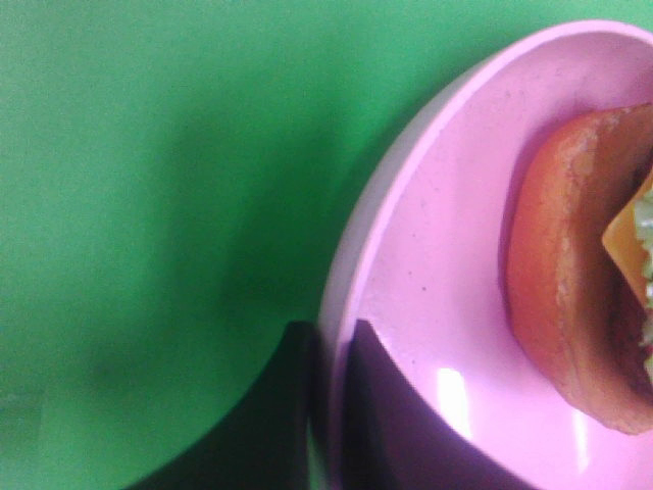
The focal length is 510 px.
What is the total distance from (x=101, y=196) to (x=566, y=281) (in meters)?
0.126

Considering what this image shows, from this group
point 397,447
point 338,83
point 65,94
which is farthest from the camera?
point 338,83

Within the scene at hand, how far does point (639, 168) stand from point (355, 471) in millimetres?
124

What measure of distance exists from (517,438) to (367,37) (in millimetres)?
135

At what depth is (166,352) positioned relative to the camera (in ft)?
0.398

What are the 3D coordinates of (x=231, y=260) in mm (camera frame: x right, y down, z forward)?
(-24, 8, 126)

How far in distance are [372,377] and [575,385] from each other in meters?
0.088

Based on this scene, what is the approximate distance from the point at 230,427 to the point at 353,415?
3.5 cm

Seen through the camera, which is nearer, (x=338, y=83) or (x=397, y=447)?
(x=397, y=447)

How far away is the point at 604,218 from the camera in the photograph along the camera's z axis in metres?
0.153

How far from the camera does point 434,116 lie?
0.121 metres

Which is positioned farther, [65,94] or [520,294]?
[520,294]

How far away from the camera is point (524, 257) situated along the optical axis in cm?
16.1

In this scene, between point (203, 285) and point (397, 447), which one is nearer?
point (397, 447)

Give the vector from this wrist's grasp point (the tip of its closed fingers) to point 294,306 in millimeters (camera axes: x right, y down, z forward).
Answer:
(-9, -10, 14)

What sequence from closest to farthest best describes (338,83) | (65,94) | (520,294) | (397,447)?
1. (397,447)
2. (65,94)
3. (338,83)
4. (520,294)

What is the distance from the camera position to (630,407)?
0.499ft

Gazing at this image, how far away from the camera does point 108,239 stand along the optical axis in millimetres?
114

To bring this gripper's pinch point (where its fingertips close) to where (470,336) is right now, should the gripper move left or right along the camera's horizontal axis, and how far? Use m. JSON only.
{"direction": "right", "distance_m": 0.045}

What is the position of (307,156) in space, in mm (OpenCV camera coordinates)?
(-5, -18, 132)

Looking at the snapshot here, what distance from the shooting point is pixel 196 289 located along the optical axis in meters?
0.123

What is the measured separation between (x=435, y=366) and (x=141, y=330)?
0.085m

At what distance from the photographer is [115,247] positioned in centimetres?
11.4

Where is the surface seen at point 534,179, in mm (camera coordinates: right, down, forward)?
(66, -15, 163)

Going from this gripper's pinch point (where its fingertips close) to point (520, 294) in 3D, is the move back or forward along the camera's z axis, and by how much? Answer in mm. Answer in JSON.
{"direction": "forward", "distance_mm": 42}

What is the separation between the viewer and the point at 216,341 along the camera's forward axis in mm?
126

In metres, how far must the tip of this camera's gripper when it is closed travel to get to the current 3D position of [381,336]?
0.026
